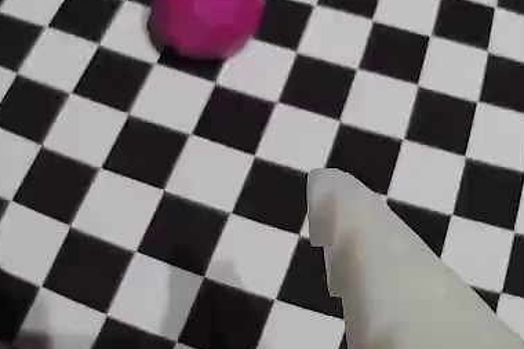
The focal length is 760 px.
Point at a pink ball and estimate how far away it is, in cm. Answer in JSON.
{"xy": [206, 13], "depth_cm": 21.7}
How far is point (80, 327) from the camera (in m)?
0.187
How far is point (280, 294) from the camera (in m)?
0.194
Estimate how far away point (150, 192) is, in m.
0.212
